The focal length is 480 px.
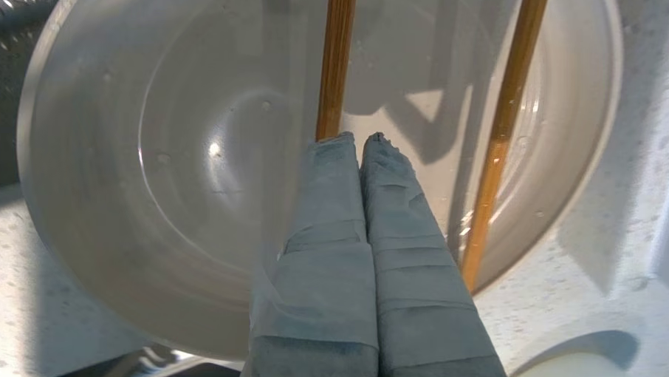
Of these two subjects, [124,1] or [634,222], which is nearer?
[124,1]

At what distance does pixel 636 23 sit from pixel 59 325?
10.38 inches

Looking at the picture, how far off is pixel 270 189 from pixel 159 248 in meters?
0.05

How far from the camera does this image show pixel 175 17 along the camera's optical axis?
14.2 cm

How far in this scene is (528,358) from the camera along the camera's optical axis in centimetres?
33.8

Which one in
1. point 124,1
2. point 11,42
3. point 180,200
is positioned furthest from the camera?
point 11,42

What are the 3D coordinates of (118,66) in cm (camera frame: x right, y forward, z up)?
(-6.7, 14.3, 3.8)

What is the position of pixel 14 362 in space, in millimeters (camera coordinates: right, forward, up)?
(-152, 218, -83)

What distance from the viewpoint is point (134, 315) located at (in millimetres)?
184

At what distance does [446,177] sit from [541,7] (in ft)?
0.25

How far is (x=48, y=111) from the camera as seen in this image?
0.425 feet

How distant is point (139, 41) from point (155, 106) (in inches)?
0.95

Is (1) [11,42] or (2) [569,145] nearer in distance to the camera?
(2) [569,145]

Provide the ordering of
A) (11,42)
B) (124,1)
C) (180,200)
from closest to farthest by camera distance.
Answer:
(124,1) → (180,200) → (11,42)

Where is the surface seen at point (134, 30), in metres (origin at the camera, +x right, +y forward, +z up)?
(-0.060, 0.138, 0.047)

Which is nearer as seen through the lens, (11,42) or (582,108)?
(582,108)

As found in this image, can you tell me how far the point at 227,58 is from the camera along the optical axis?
157mm

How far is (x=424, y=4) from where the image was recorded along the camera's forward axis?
163 millimetres

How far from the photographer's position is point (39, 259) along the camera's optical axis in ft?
0.63

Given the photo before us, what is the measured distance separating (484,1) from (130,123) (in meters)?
0.13

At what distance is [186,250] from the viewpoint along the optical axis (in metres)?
0.19

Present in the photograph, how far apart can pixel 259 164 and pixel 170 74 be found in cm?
4.9

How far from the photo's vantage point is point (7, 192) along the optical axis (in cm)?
17.1
